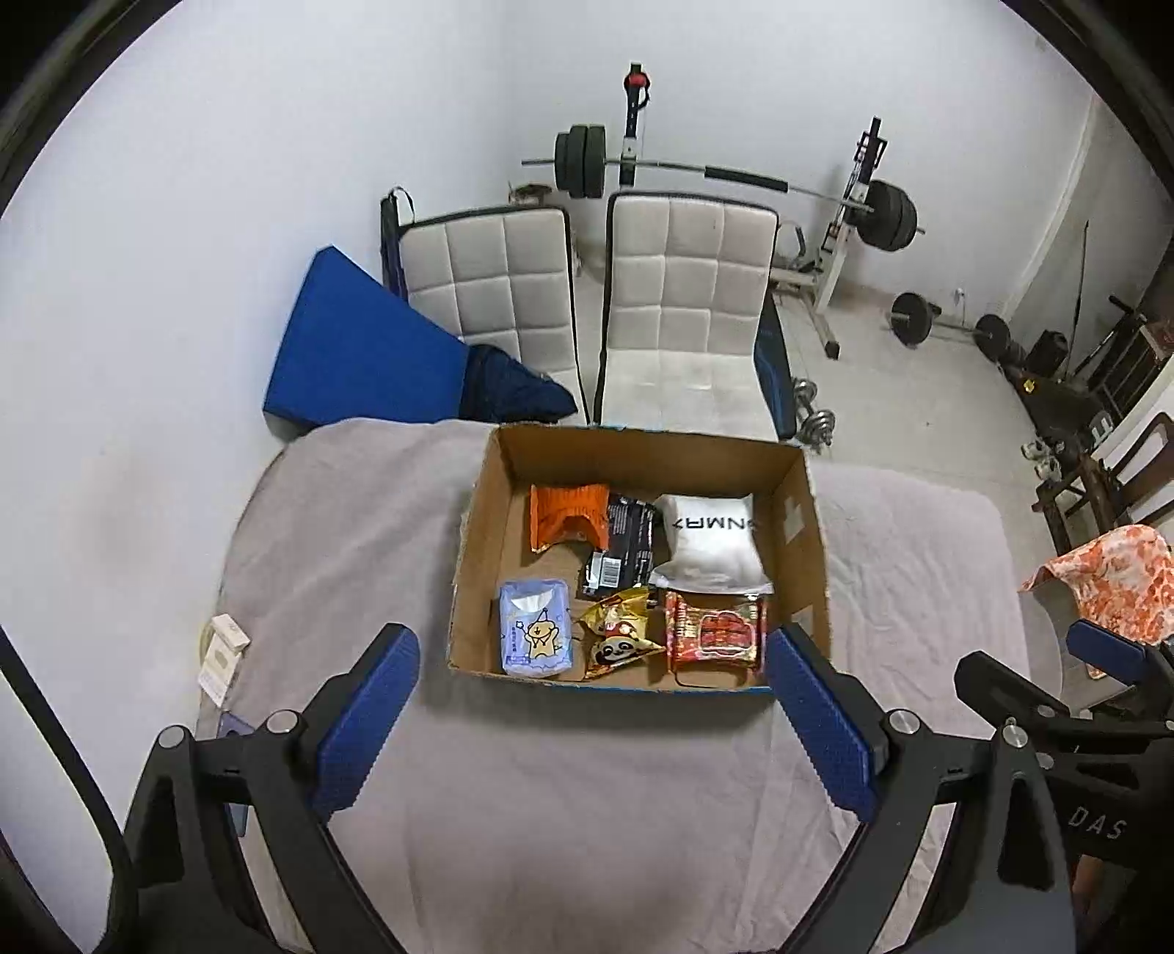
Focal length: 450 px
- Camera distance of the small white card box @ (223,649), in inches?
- 15.2 in
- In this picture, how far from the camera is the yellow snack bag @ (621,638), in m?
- 0.404 m
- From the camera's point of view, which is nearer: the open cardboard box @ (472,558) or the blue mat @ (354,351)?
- the open cardboard box
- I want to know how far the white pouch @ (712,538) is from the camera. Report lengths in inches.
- 17.3 in
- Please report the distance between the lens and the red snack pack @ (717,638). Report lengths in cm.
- 41.7 cm
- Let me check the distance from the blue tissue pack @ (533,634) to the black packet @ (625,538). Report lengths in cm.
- 14.2 cm
